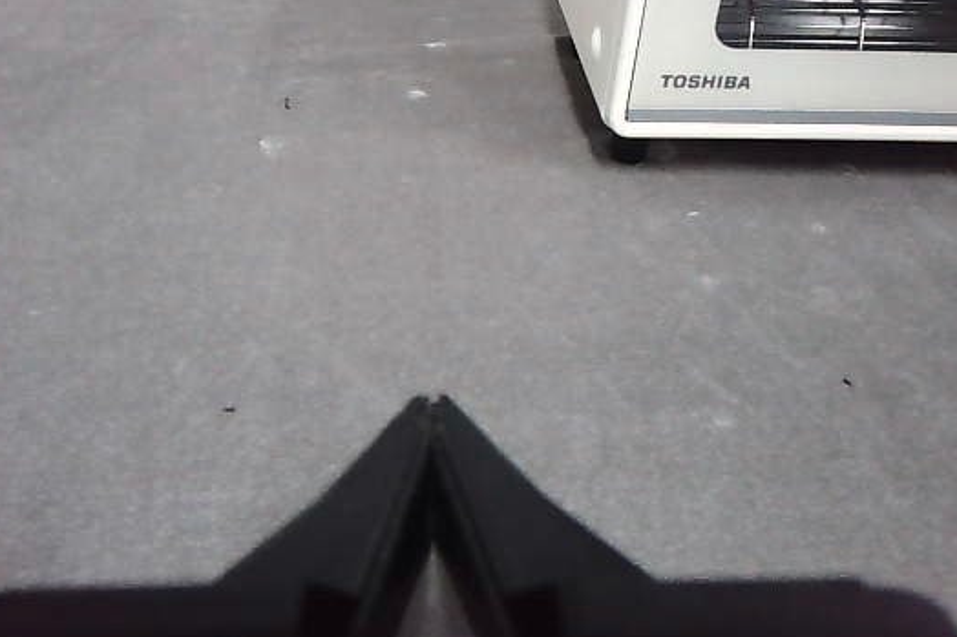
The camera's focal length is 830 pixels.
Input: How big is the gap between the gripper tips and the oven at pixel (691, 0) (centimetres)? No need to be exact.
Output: 30cm from the fingertips.
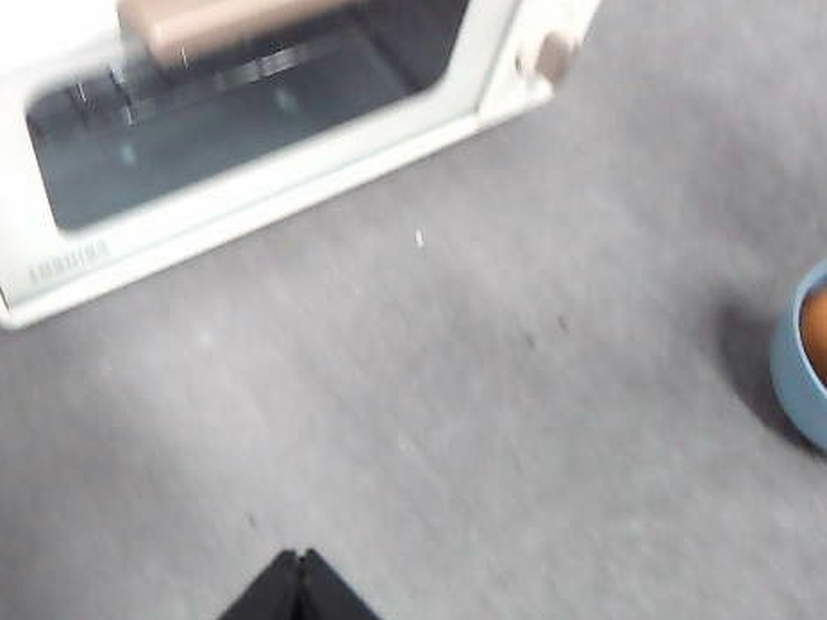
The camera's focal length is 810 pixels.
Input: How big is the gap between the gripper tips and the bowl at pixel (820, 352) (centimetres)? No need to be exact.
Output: 41cm from the fingertips.
